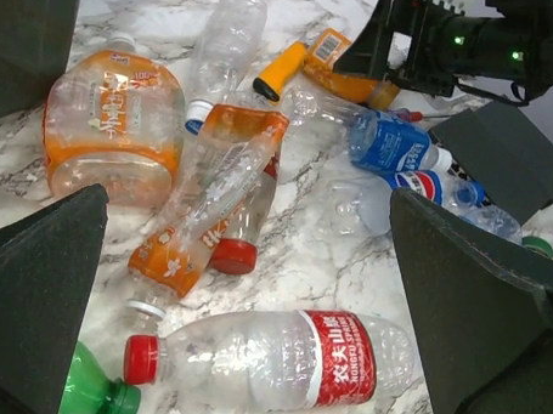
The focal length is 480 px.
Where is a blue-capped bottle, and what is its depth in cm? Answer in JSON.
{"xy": [384, 145], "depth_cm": 51.7}
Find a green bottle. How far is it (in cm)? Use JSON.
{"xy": [92, 398], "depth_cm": 30.3}
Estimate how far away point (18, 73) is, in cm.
38.2
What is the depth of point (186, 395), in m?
0.355
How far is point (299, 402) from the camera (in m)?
0.343
